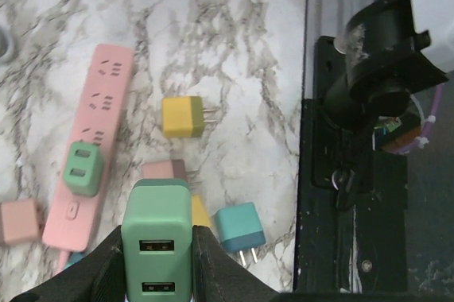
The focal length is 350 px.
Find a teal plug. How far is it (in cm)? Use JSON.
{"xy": [82, 172], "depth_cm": 30.2}
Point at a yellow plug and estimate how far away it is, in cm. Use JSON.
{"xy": [183, 111], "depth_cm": 37.3}
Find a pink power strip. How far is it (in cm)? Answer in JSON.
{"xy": [75, 210], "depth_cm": 33.7}
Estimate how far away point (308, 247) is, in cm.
37.5
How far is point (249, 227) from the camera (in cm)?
34.8
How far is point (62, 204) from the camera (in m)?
0.339
